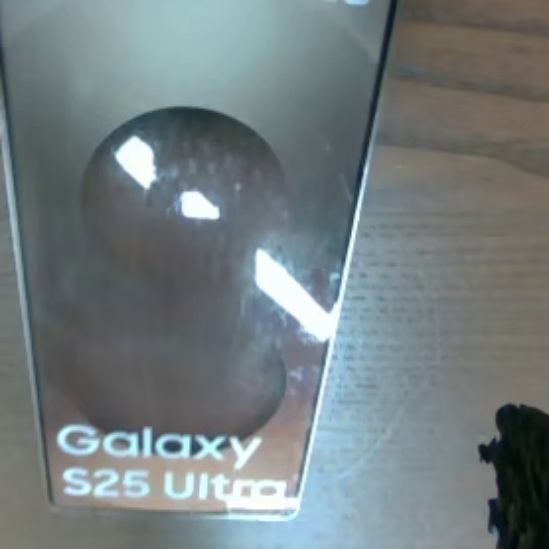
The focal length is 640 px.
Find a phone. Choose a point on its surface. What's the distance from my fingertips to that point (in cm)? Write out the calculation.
Where the fingertips would meet: pixel (187, 441), depth ≈ 9.5 cm
Phone: pixel (192, 68), depth ≈ 12.6 cm
Ahead = object depth - fingertip depth = 12.6 - 9.5 = 3.1 cm
Right of the fingertips ≈ 0.1 cm
Down from the fingertips ≈ -6.2 cm
Total distance = sqrt(ahead^2 + right^2 + down^2) = sqrt(3.1^2 + 0.1^2 + (-6.2)^2) = 6.9 cm
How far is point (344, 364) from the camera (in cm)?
17.9
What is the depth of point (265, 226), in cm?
14.5
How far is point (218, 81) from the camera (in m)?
0.128
